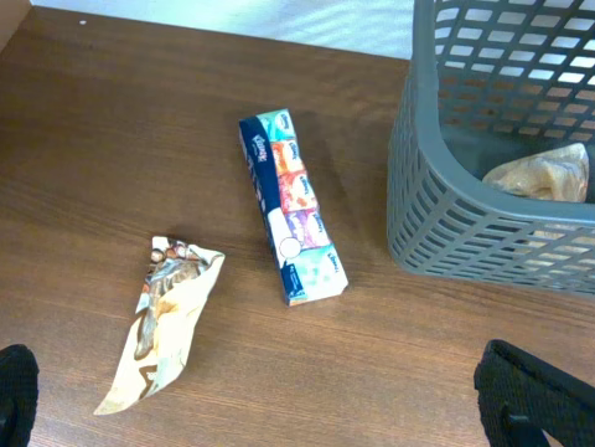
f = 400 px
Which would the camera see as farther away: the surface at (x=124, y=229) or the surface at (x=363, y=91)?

Of the surface at (x=124, y=229) and the surface at (x=363, y=91), the more distant from the viewpoint is the surface at (x=363, y=91).

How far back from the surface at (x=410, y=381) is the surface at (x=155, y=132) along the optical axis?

The depth gap between the surface at (x=410, y=381) and the farther surface at (x=155, y=132) is 13.0cm.

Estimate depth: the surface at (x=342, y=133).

The distance between the lens and the surface at (x=342, y=133) is 63.6cm.

